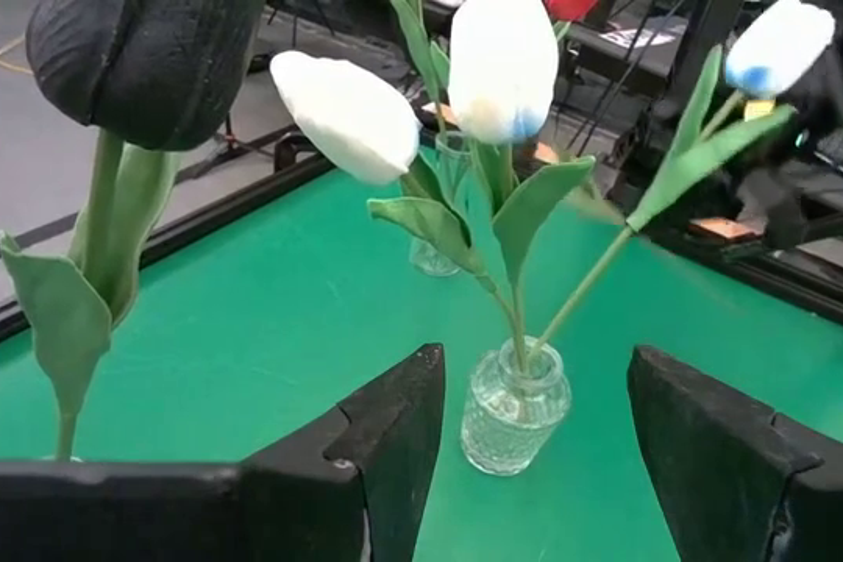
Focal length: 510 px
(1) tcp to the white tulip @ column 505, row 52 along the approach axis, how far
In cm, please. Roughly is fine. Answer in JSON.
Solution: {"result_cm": 6}
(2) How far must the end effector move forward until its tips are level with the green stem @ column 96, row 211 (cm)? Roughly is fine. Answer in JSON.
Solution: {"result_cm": 2}
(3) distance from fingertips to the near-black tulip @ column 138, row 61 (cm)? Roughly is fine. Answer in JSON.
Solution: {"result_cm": 9}
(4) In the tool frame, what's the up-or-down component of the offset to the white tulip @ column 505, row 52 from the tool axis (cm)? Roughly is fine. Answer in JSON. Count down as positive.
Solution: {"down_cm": -7}
